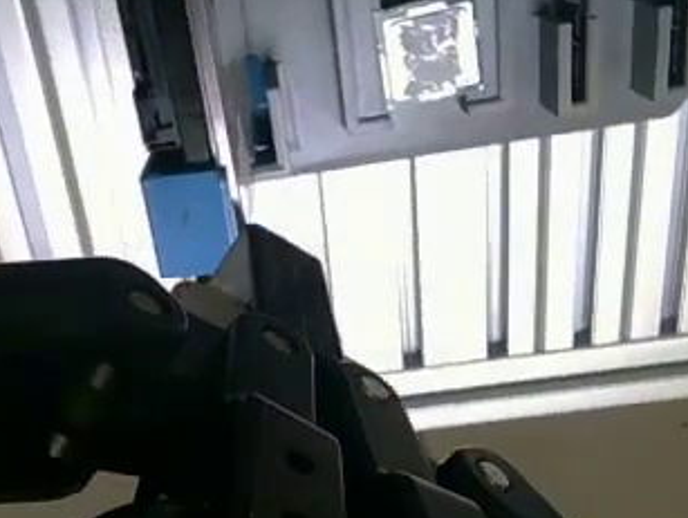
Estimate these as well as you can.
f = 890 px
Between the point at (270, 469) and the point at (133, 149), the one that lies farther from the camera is the point at (133, 149).
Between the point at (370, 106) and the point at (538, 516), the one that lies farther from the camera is the point at (370, 106).
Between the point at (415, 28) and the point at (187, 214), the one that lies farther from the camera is the point at (415, 28).
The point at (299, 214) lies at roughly 15 inches from the camera.
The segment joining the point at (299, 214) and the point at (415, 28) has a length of 4 inches.
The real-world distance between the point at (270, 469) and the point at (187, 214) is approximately 5 inches.
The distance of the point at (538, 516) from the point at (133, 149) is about 11 inches.
